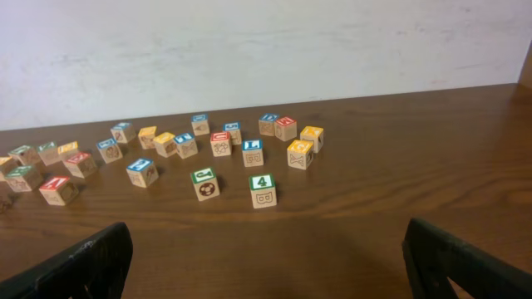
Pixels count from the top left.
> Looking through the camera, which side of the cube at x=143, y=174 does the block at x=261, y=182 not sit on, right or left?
left
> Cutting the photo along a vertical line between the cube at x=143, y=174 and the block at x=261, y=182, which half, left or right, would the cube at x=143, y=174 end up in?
left
